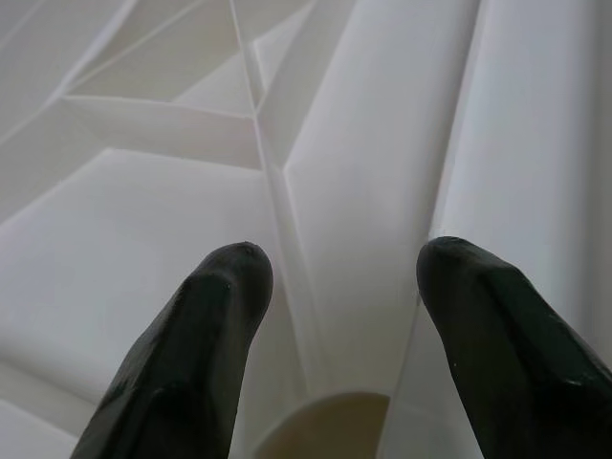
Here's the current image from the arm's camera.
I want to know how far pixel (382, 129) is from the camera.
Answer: The depth at pixel (382, 129) is 6.8 inches.
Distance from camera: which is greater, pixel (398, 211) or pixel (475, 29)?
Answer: Checking pixel (398, 211) against pixel (475, 29), the farther from the camera turns out to be pixel (475, 29).
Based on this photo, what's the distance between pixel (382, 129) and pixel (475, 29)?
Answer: Pixel (382, 129) and pixel (475, 29) sit about 2.8 inches from each other.
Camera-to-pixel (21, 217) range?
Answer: Pixel (21, 217) has a depth from the camera of 7.9 inches.
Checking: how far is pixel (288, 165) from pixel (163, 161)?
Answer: The straight-line distance between pixel (288, 165) and pixel (163, 161) is 2.6 inches.
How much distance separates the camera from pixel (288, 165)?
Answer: Pixel (288, 165) lies at roughly 7.2 inches from the camera.
